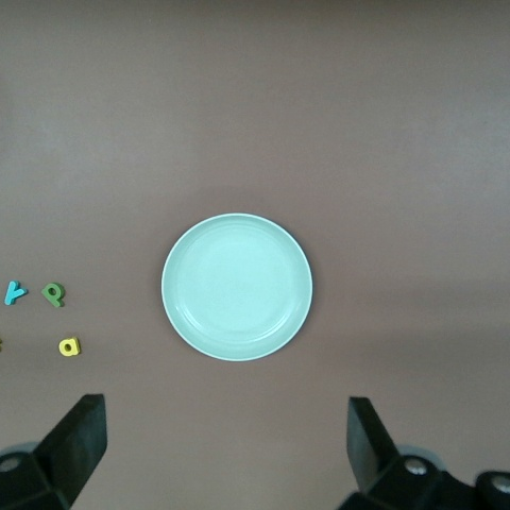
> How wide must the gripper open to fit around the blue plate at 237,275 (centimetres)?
19.9 centimetres
